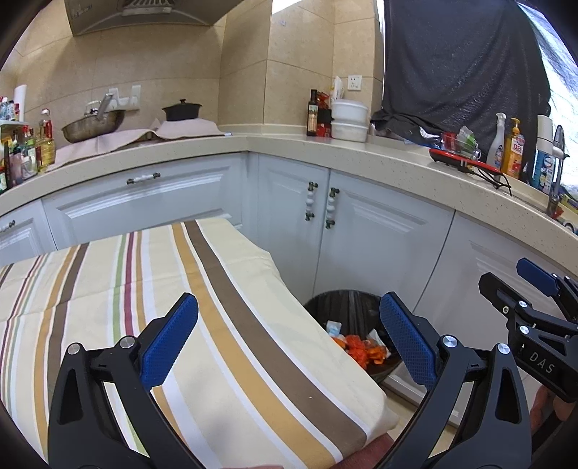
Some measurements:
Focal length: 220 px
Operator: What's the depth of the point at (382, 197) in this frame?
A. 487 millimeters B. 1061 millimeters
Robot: A
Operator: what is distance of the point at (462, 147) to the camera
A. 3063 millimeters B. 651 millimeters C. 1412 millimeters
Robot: B
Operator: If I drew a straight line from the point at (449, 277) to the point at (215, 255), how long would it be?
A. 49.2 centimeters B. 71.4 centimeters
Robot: A
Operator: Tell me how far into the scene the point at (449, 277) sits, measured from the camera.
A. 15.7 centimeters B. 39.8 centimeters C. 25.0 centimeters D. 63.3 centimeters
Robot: B
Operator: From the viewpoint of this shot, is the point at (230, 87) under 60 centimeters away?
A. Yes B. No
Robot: B
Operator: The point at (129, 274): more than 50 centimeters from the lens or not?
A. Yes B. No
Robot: B
